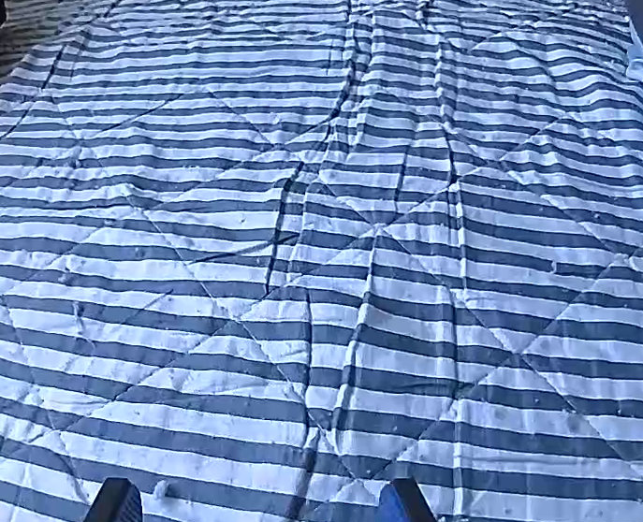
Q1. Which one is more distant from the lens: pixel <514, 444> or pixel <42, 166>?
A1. Pixel <42, 166> lies farther out.

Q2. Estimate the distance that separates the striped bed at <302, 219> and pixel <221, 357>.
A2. Roughly 100 mm in a straight line.

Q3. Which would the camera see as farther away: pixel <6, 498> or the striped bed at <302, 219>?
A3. I'd go with the striped bed at <302, 219>.

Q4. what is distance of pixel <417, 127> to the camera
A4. Pixel <417, 127> sits about 397 mm away.

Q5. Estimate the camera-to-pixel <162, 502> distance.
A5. Looks like 226 mm.

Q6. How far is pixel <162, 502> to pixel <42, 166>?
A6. approx 279 mm

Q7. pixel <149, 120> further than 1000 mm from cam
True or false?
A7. false

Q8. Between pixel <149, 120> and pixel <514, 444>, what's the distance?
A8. Estimated: 338 mm.

